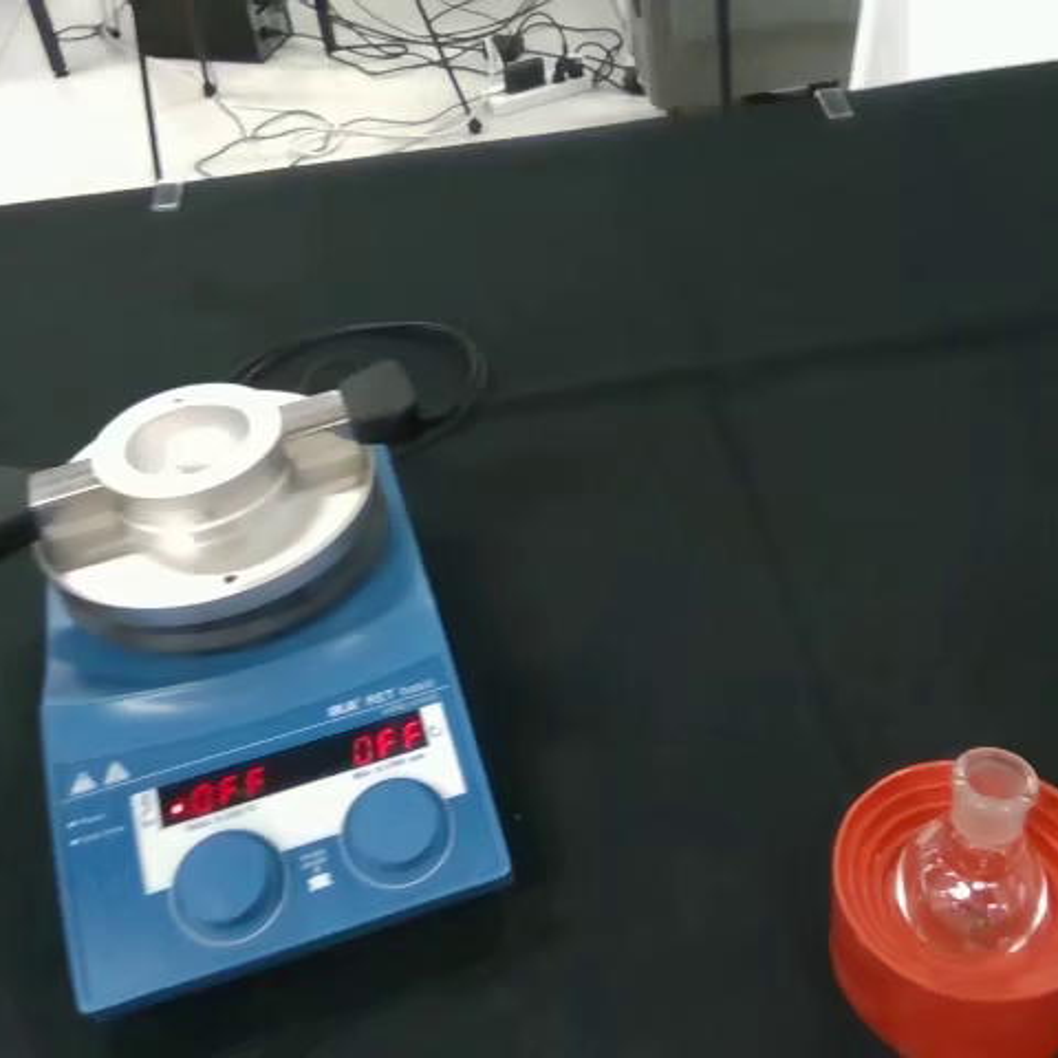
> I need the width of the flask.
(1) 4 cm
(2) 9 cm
1
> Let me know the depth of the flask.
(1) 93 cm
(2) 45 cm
2
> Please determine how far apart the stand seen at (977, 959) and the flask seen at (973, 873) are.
3 cm
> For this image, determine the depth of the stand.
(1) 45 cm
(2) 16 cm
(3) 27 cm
1
